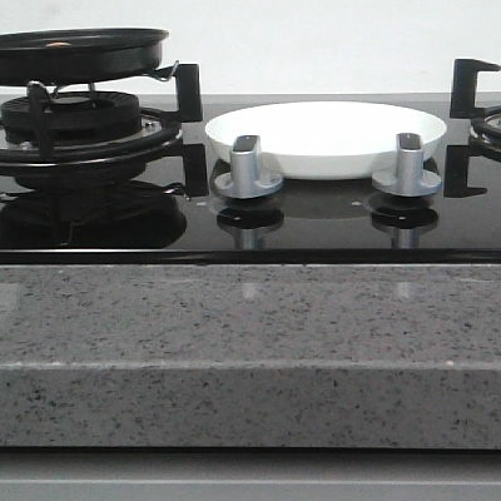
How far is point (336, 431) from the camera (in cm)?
24.4
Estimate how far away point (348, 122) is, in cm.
55.5
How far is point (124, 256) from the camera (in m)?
0.314
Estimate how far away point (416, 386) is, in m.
0.234
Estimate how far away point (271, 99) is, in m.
0.790
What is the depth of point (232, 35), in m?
0.764
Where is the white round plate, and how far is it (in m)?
(292, 130), 0.554 m
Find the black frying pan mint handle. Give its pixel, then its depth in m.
(36, 56), 0.427 m
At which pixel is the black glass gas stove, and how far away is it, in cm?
(155, 177), 83.6 cm
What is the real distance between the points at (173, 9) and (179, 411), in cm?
64.0
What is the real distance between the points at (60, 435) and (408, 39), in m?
0.654
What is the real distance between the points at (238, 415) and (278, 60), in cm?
61.7
